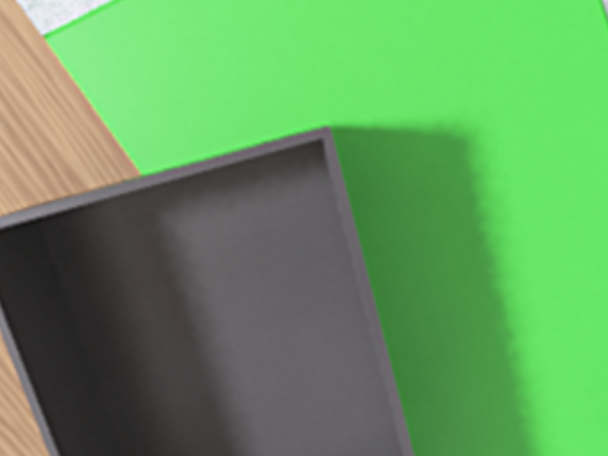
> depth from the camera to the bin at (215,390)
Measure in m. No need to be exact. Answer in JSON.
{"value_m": 0.26}
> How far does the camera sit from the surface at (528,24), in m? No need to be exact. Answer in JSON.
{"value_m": 0.25}
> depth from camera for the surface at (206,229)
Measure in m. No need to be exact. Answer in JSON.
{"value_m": 0.25}
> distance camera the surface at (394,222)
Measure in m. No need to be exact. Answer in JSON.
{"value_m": 0.26}
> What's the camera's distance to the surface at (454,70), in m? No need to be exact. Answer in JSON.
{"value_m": 0.25}
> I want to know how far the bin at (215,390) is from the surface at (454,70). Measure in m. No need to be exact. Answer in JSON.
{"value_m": 0.13}
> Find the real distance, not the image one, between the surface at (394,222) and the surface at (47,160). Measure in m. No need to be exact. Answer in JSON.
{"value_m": 0.11}
